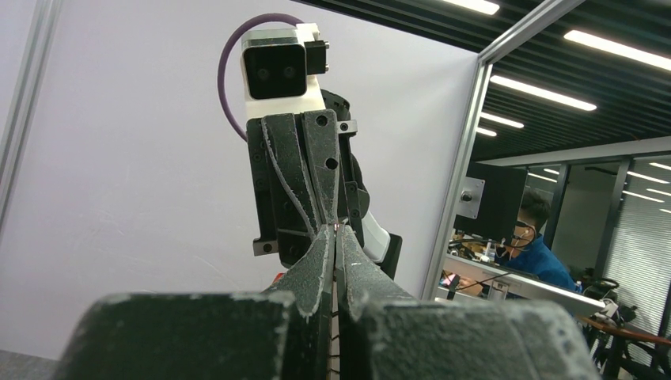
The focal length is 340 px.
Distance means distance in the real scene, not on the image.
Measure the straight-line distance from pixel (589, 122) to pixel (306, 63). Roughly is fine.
around 449 cm
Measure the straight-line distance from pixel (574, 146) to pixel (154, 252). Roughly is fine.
around 504 cm
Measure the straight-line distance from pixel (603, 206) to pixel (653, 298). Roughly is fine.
around 116 cm
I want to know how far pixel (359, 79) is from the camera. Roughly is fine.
around 84 cm
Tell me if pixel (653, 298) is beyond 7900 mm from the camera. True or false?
false
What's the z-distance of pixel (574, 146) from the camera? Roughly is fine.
around 439 cm
